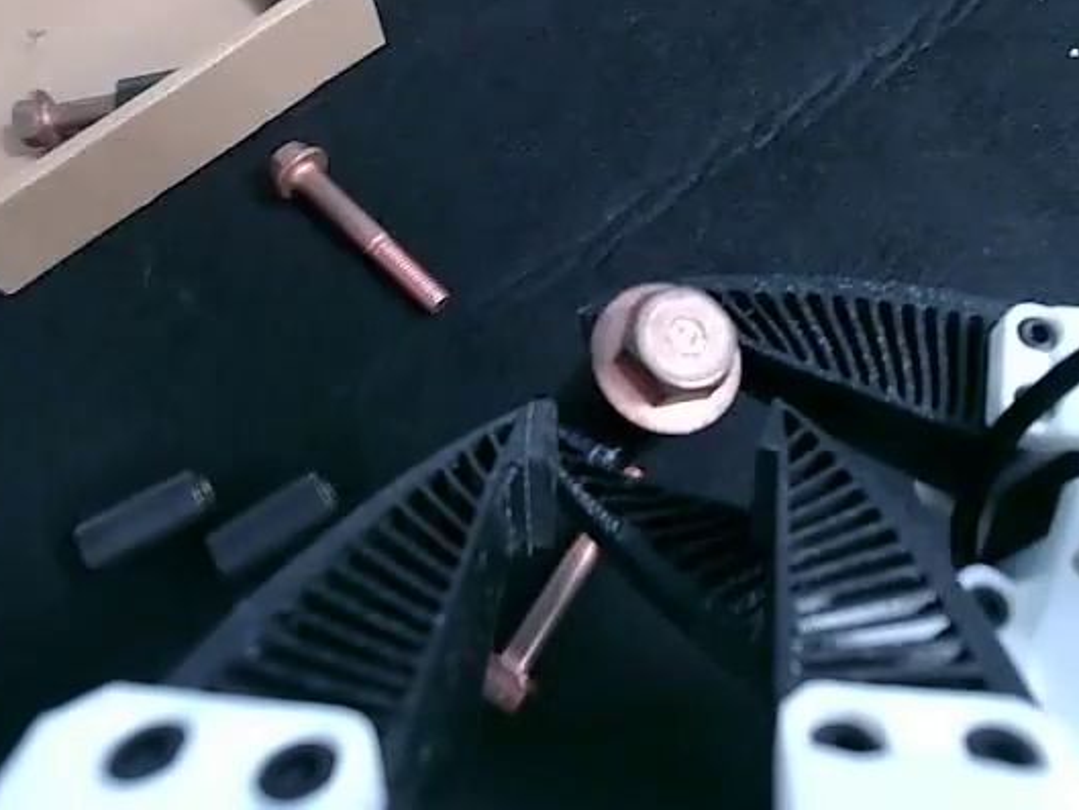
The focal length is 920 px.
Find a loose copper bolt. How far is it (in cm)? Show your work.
Location: (360, 227)
Opposite edges: (278, 149), (438, 310)
Size in the image = √((438 - 278)² + (310 - 149)²) = 227 px
Actual size ≈ 7.5 cm
Depth = focal length × actual size / size in the image = 920 × 7.5 / 227 = 30.4 cm
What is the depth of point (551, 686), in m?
0.260
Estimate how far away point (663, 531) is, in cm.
13.0
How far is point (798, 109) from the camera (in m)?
0.333
